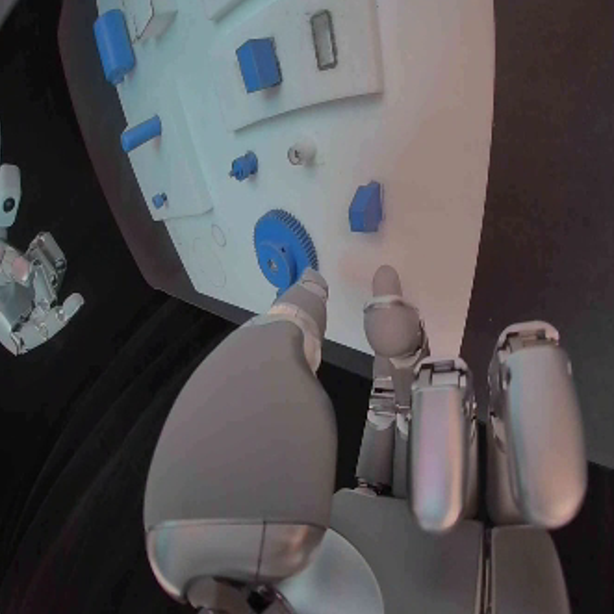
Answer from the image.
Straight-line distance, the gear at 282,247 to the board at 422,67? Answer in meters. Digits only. 0.136
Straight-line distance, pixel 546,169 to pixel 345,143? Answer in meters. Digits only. 0.109
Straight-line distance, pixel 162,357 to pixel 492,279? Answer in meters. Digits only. 0.980
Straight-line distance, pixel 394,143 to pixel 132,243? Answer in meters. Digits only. 0.594
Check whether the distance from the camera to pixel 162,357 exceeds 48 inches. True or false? false
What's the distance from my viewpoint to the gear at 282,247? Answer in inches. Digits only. 7.8
